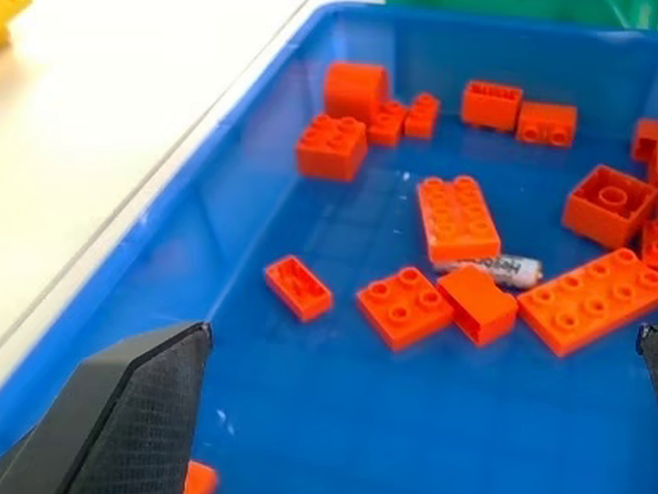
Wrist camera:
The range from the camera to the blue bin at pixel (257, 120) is 29.5 centimetres.
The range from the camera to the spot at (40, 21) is 53.3 centimetres.
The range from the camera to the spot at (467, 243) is 26.0 centimetres.
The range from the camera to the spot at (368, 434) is 22.4 centimetres.
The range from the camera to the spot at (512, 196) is 31.4 centimetres.
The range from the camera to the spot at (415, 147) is 35.1 centimetres.
